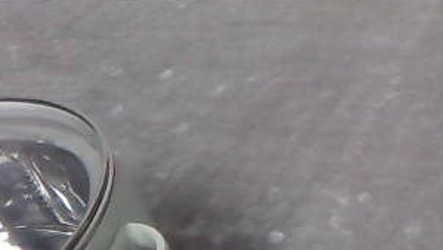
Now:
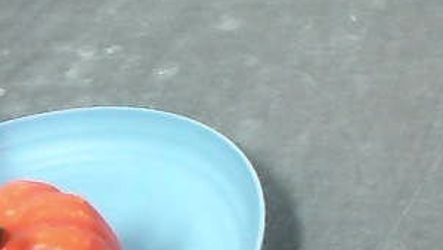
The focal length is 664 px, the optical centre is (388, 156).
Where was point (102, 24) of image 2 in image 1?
[351, 165]
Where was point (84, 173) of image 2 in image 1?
out of view
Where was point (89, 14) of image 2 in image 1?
[338, 151]
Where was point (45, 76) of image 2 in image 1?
[312, 221]
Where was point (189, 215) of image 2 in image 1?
out of view
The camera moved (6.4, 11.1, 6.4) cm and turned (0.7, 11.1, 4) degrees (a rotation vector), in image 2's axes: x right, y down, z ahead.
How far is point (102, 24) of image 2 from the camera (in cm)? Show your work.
In image 1: (351, 165)
Lens distortion: small
Corrected for the turn = (351, 165) rotated by (-0.7, -11.1, -4) degrees = (220, 181)
Parallax in y = 181 - 24 = 157 px
Pixels from centre = 181 - 156 = 25 px
Depth = (focal length * move down - pixels from centre * move ahead) / parallax = (664 * 11.1 - 25 * 6.4) / 157 = (7370.4 - 160) / 157 = 7210.4 / 157 = 45.9 cm
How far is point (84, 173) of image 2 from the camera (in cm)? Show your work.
In image 1: out of view, so can't triangulate
Depth by eye: about 32.1 cm
